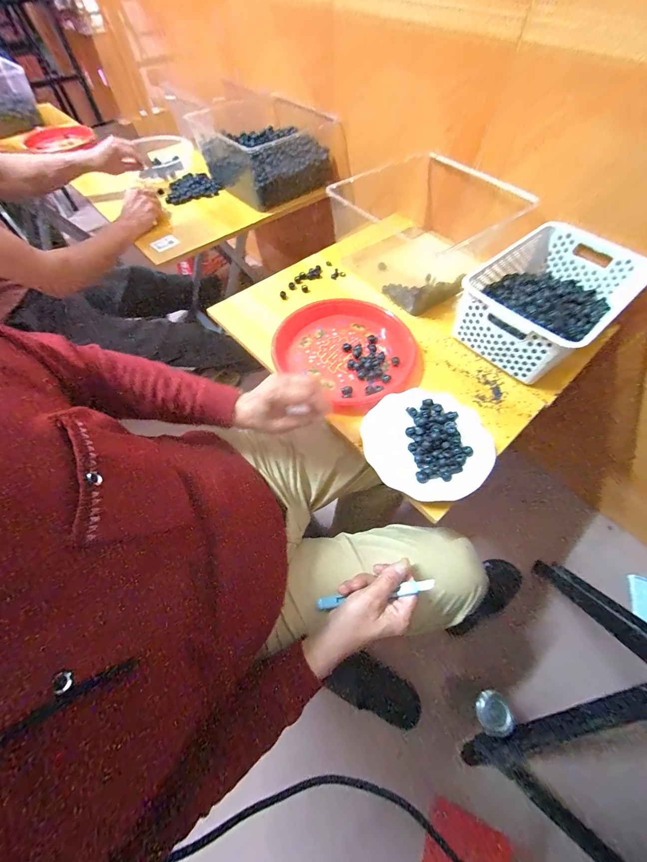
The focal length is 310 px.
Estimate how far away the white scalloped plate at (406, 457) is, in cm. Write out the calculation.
Opposite edges: (362, 445), (495, 445)
Actual span ≈ 20.1 cm
Span in the image = 495 − 362 = 133 px
Distance from the camera = focal length × actual span ÷ span in the image = 310 × 20.1 ÷ 133 = 46.8 cm
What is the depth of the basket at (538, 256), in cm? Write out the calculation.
Opposite edges: (469, 349), (619, 245)
Actual span ≈ 33.7 cm
Span in the image = √((619 − 469)² + (349 − 245)²) = 183 px
Distance from the camera = focal length × actual span ÷ span in the image = 310 × 33.7 ÷ 183 = 57.1 cm
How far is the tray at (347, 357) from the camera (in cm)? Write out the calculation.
Opposite edges: (271, 356), (422, 356)
Actual span ≈ 27.7 cm
Span in the image = 422 − 271 = 151 px
Distance from the camera = focal length × actual span ÷ span in the image = 310 × 27.7 ÷ 151 = 56.9 cm
